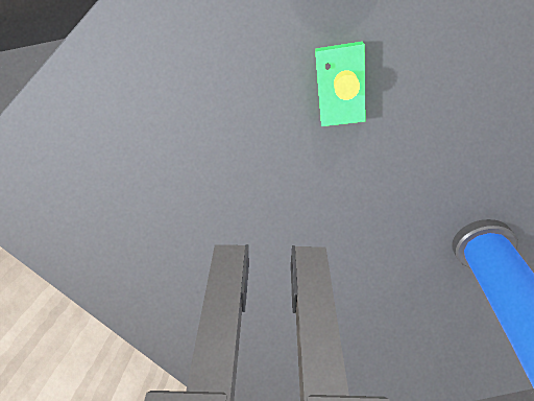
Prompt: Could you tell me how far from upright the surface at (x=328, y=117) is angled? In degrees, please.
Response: 90°.

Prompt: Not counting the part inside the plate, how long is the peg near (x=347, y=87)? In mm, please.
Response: 25mm.

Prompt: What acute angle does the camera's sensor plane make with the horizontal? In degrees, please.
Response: 33°.

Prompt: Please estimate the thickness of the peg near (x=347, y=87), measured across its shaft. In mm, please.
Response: 29mm.

